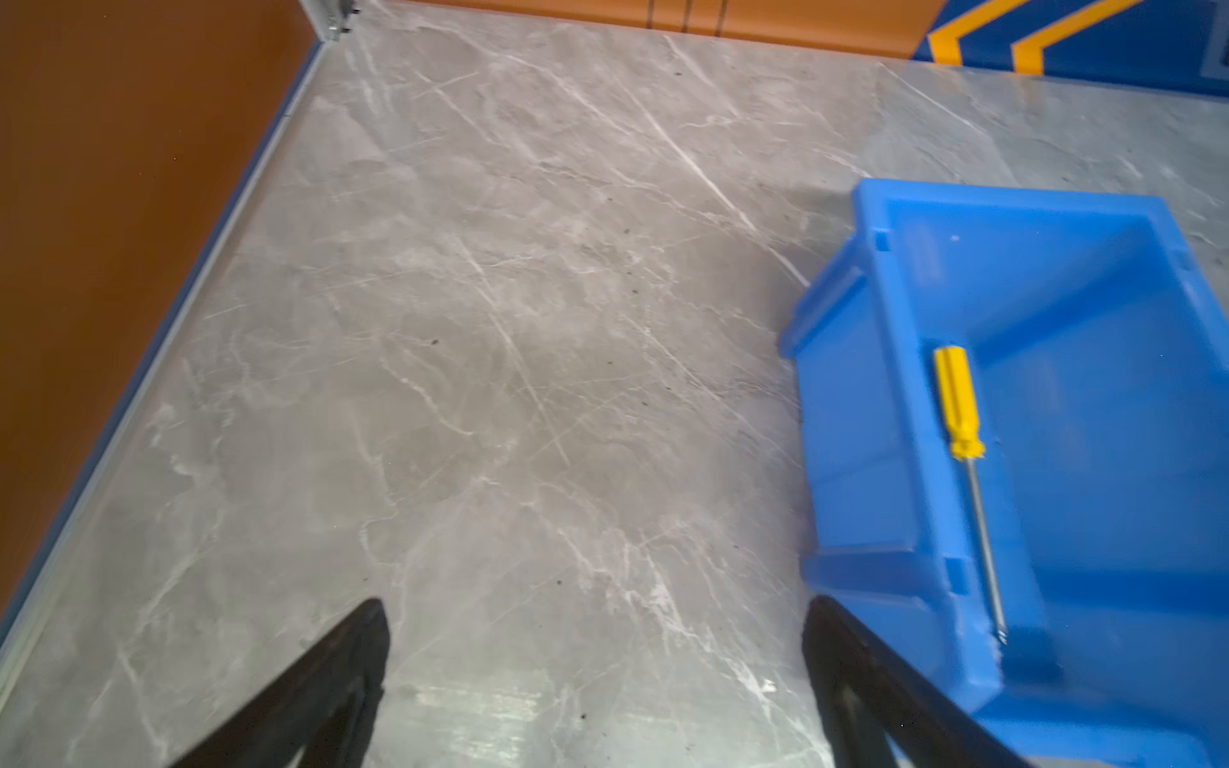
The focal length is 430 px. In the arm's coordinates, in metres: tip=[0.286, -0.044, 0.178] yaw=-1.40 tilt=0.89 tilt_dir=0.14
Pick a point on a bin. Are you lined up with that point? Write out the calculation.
Bin: pixel (865, 411)
Spot straight below the gripper: (588, 599)
Offset right in the picture ≈ 0.136 m
Offset up in the picture ≈ 0.079 m
Picture right, in the arm's axes = (cos(yaw), sin(yaw)) = (cos(-1.40), sin(-1.40)) = (0.170, -0.985)
Picture up, in the arm's axes = (-sin(yaw), cos(yaw)) = (0.985, 0.170)
Move = offset right × picture right + offset up × picture up = 0.136 × (0.170, -0.985) + 0.079 × (0.985, 0.170) = (0.101, -0.121) m
New position = tip + move = (0.286, -0.044) + (0.101, -0.121) = (0.387, -0.165) m
Length of the move = √(0.101² + (-0.121)²) = 0.158 m
Lined up (within 0.02 m)? 0.158 ≥ 0.02, so no
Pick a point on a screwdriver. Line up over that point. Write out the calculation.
Screwdriver: pixel (957, 405)
Spot straight below the gripper: (588, 599)
Offset right in the picture ≈ 0.237 m
Offset up in the picture ≈ 0.102 m
Picture right, in the arm's axes = (cos(yaw), sin(yaw)) = (cos(-1.40), sin(-1.40)) = (0.170, -0.985)
Picture up, in the arm's axes = (-sin(yaw), cos(yaw)) = (0.985, 0.170)
Move = offset right × picture right + offset up × picture up = 0.237 × (0.170, -0.985) + 0.102 × (0.985, 0.170) = (0.141, -0.216) m
New position = tip + move = (0.286, -0.044) + (0.141, -0.216) = (0.427, -0.260) m
Length of the move = √(0.141² + (-0.216)²) = 0.258 m
Lined up before the move (within 0.02 m)? 0.258 ≥ 0.02, so no
